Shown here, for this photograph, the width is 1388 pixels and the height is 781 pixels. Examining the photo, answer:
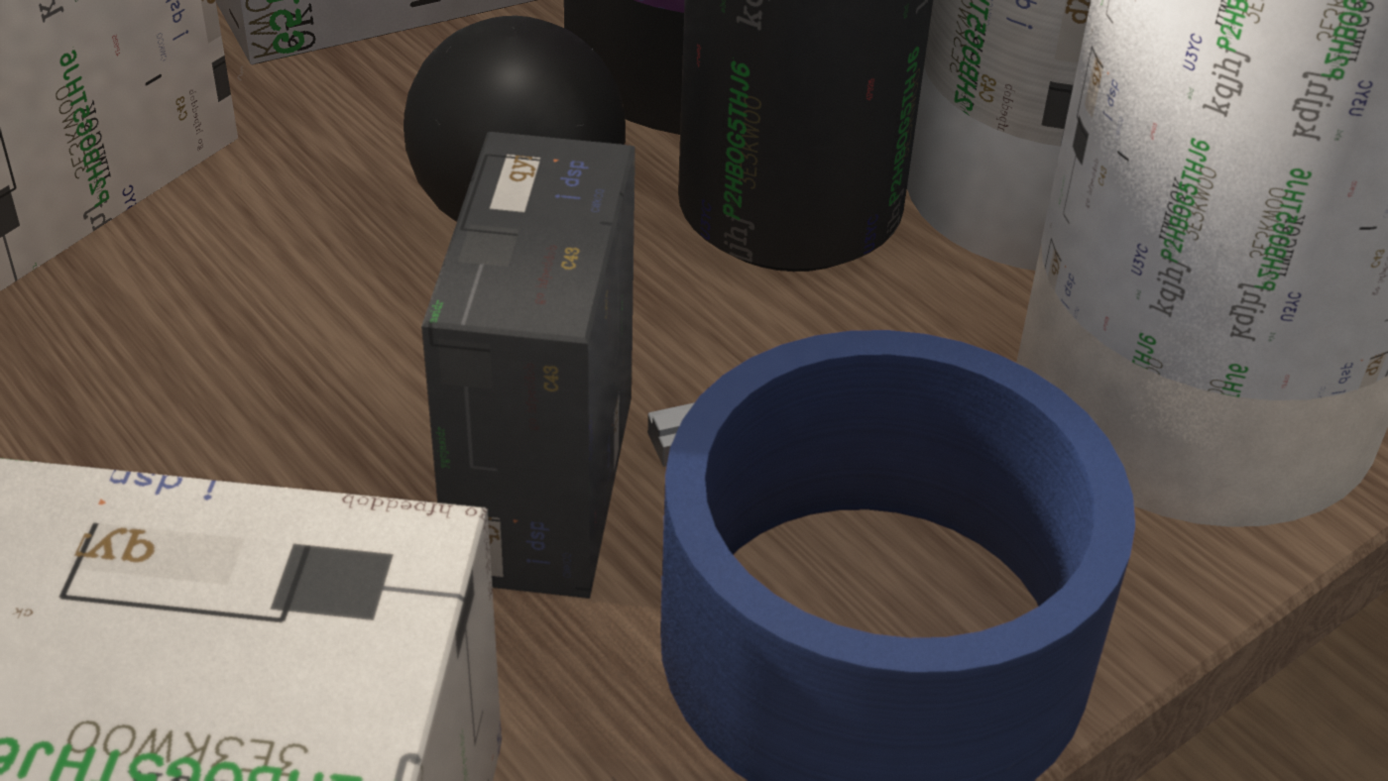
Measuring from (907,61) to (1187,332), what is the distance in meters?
0.10

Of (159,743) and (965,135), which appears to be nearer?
(159,743)

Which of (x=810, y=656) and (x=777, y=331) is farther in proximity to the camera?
(x=777, y=331)

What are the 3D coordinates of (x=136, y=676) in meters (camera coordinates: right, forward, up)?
(-0.089, 0.297, -0.046)

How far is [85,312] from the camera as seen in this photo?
46.4 centimetres

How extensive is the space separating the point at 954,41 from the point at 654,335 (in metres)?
0.10

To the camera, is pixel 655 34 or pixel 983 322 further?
pixel 655 34

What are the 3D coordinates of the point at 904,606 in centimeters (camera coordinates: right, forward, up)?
(4.6, 40.4, -4.7)

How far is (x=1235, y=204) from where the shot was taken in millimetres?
366

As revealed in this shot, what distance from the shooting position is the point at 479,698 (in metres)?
0.34

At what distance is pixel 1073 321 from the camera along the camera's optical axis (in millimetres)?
415

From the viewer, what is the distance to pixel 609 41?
0.52 m

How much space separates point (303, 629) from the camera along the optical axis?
30.5 cm

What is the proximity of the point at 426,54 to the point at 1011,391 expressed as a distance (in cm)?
24.3

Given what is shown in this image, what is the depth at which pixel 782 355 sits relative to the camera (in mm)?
390

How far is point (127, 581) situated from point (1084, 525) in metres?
0.18

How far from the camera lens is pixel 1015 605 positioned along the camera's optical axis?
406mm
